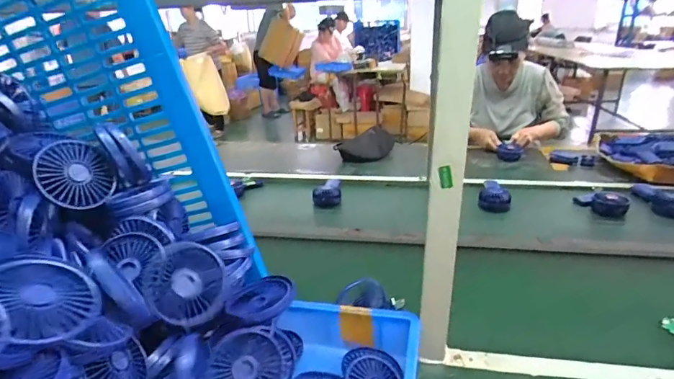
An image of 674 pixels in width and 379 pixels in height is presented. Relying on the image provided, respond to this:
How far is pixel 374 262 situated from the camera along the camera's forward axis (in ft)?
3.97

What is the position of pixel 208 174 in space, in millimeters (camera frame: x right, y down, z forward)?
(-178, -21, 573)

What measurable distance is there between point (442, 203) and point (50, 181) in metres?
0.47

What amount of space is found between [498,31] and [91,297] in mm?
1587

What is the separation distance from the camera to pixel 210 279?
483 mm

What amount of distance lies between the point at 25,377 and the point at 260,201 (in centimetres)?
116.3

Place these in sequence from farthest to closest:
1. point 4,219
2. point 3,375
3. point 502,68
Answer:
point 502,68, point 4,219, point 3,375

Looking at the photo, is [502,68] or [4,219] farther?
[502,68]

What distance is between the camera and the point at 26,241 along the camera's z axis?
17.42 inches

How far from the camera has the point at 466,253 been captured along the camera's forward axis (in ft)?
3.75

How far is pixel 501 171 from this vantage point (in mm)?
1420

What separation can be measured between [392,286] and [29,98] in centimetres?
96.3

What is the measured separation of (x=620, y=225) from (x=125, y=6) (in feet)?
4.11

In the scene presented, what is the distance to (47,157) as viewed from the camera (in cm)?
47.5

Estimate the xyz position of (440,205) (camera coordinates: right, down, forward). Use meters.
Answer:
(0.133, 0.021, 0.531)

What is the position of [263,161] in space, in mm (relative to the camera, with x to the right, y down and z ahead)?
(-363, -140, 2026)

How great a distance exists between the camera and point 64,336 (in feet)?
1.07

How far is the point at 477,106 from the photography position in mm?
1787

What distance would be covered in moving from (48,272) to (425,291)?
444mm

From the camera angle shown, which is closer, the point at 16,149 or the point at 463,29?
the point at 463,29

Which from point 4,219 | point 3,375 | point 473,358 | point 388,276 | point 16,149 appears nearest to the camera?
point 3,375

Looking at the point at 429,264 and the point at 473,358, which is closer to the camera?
the point at 429,264

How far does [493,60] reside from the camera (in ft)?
5.26
